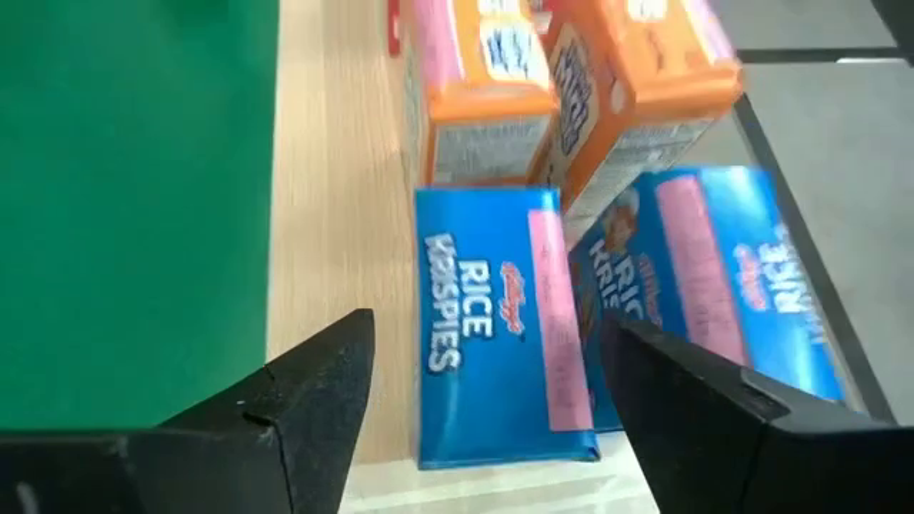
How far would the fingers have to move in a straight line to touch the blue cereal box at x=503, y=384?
0.5 in
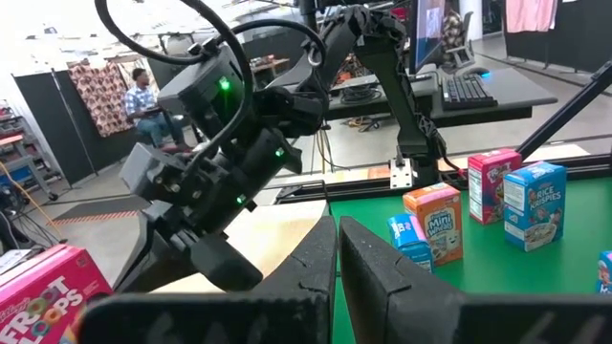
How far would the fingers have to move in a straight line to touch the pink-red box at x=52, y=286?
9.4 in
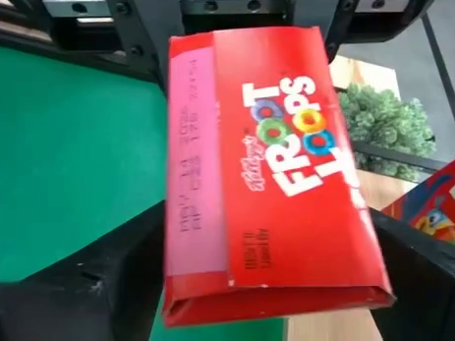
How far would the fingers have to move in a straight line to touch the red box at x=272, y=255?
2.0 in
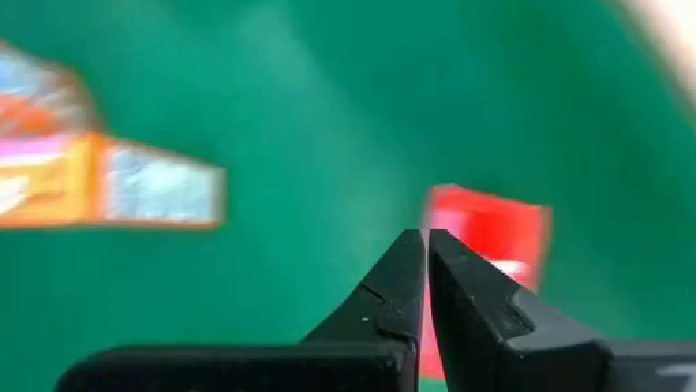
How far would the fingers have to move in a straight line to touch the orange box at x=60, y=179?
7.6 in
